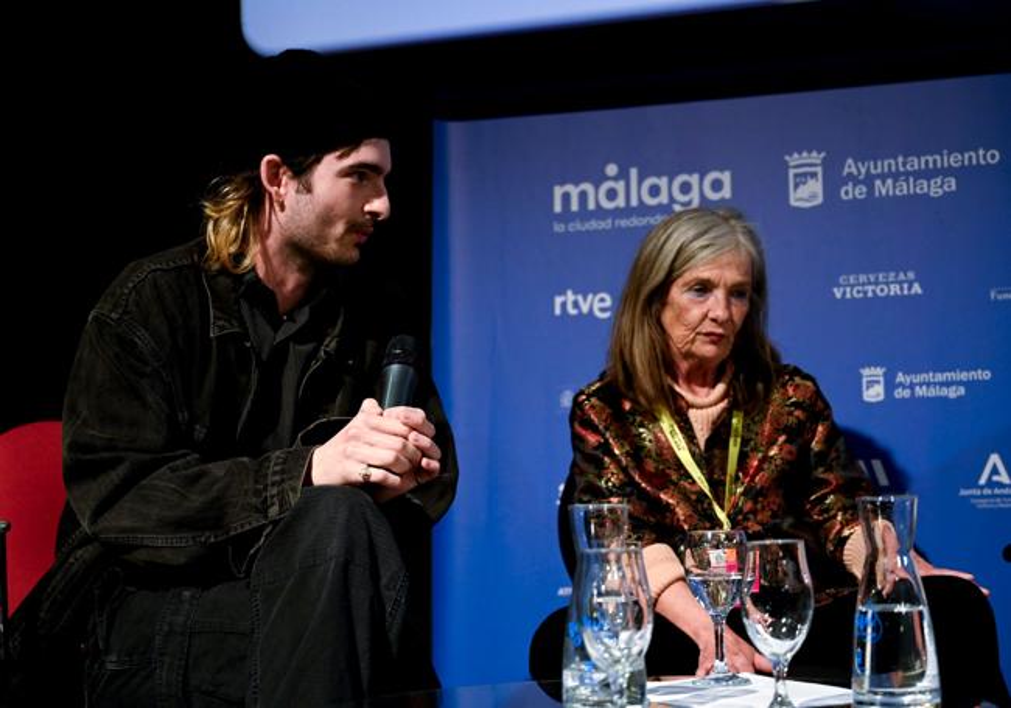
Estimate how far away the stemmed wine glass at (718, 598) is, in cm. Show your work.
Edge pixels: (715, 529), (714, 684)
Physical size ≈ 22.3 cm
Size in pixels = √((715 - 714)² + (684 - 529)²) = 155 px
Focal length ≈ 1260 px
Depth = focal length · physical size / size in pixels = 1260 · 22.3 / 155 = 181.3 cm
